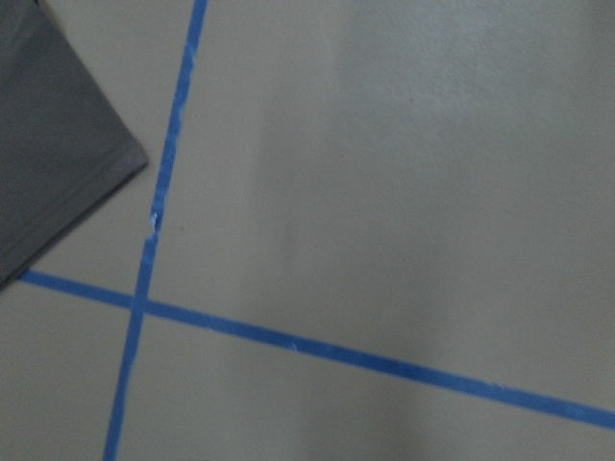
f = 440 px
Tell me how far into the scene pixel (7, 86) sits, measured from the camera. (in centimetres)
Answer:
33.2
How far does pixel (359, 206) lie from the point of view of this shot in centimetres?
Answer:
28.2
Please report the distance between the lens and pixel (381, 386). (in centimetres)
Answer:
27.5
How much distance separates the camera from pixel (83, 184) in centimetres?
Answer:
31.7
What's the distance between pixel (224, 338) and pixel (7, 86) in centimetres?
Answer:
25.0
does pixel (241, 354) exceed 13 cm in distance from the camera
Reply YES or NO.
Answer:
YES
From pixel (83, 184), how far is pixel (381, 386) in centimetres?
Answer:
24.7
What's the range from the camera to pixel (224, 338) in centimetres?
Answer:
29.3
